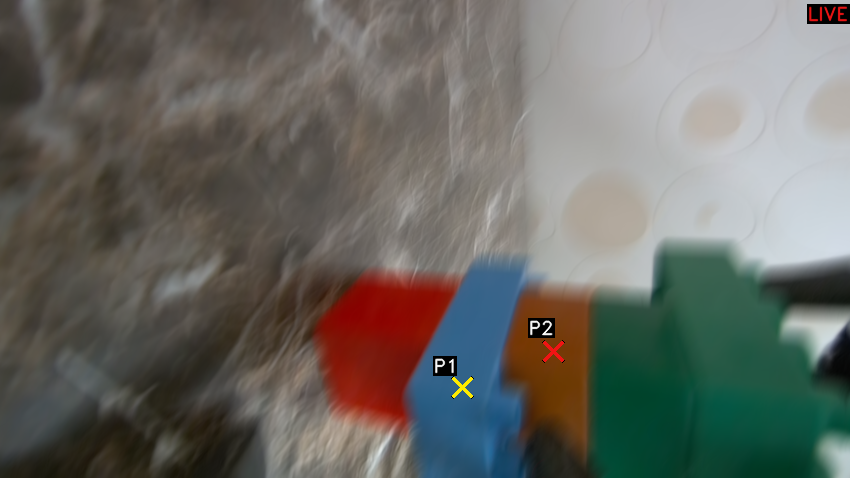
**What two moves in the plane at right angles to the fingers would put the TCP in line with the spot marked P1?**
1.6cm right; 1.7cm up

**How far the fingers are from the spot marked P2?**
4.4cm

